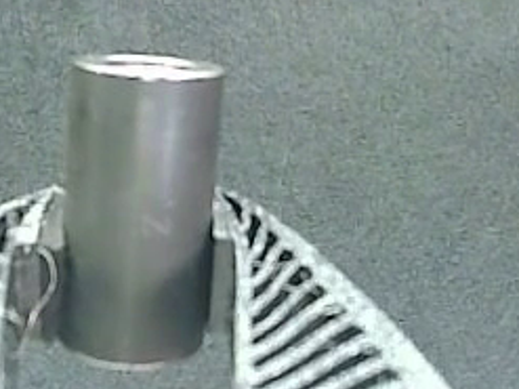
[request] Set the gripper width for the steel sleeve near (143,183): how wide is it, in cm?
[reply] 1.8 centimetres
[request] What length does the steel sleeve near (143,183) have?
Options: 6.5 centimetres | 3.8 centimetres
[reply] 3.8 centimetres
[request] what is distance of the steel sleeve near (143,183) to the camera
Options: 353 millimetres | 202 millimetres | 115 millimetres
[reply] 115 millimetres
